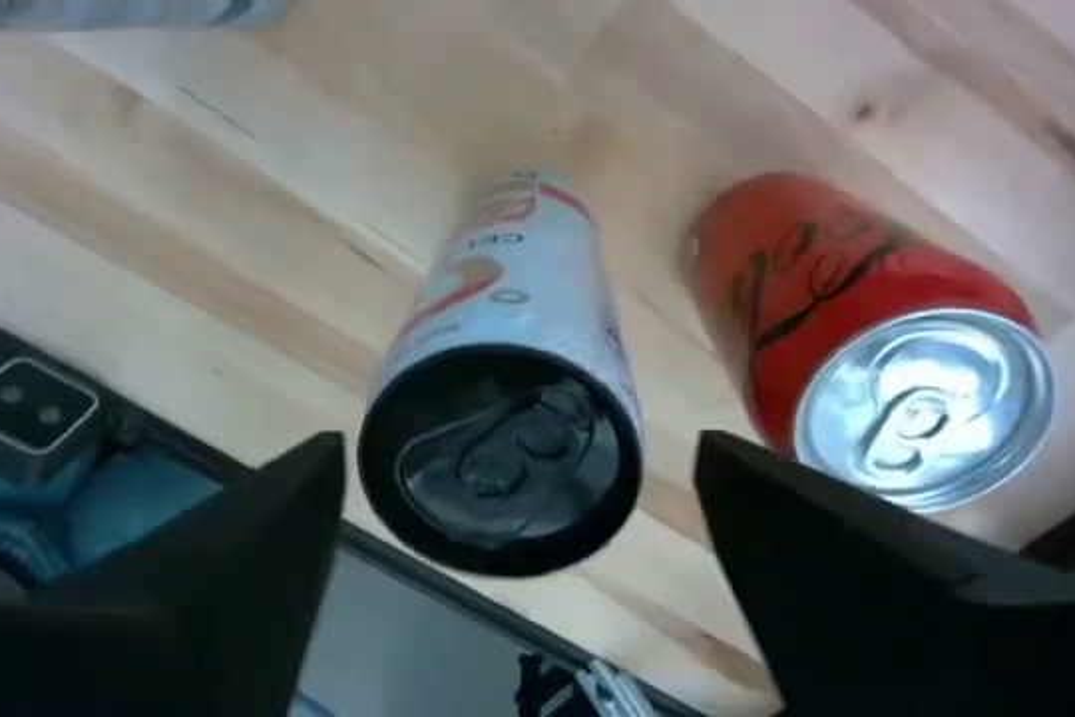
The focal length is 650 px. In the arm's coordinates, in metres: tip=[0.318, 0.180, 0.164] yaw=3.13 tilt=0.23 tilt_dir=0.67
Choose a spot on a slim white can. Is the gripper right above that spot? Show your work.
Slim white can: pixel (508, 407)
Where the gripper would land: (542, 423)
Gap right in the image ≈ -0.006 m
Gap up in the image ≈ 0.003 m
Image right, in the arm's axes = (cos(yaw), sin(yaw)) = (cos(3.13), sin(3.13)) = (-1.000, 0.012)
Image up, in the arm's axes = (-sin(yaw), cos(yaw)) = (-0.012, -1.000)
Move = gap right × image right + gap up × image up = -0.006 × (-1.000, 0.012) + 0.003 × (-0.012, -1.000) = (0.006, -0.003) m
Goal = tip + move = (0.318, 0.180) + (0.006, -0.003) = (0.324, 0.177) m
Distance to move = √(0.006² + (-0.003)²) = 0.007 m
Lined up (within 0.02 m)? 0.007 < 0.02, so yes
